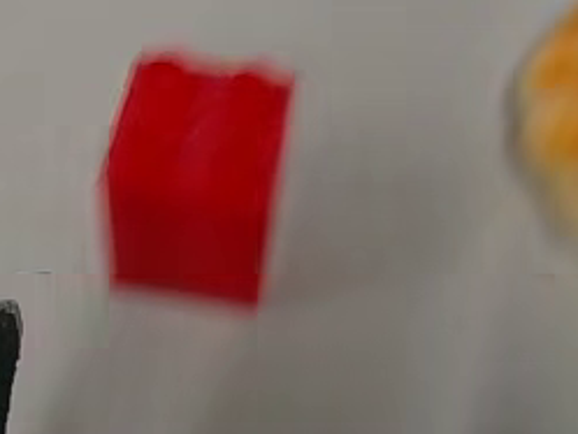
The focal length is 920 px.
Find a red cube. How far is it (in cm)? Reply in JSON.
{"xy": [198, 133], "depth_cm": 17.0}
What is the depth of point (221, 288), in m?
0.187
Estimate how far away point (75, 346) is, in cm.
18.3
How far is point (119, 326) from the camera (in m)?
0.186
